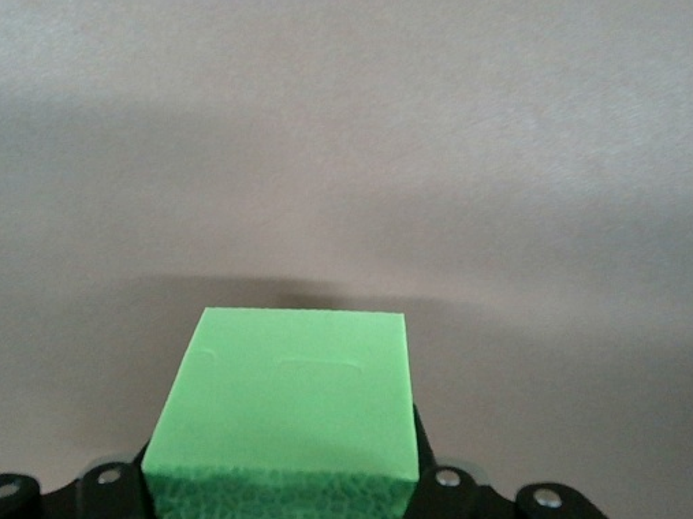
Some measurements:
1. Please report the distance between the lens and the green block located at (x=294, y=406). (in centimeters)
12.5 centimetres from the camera.
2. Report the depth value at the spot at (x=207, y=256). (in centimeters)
It's about 19.7 centimetres away.
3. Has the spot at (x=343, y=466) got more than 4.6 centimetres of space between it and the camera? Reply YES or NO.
YES
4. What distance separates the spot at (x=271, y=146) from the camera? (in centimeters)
Looks like 18.9 centimetres.
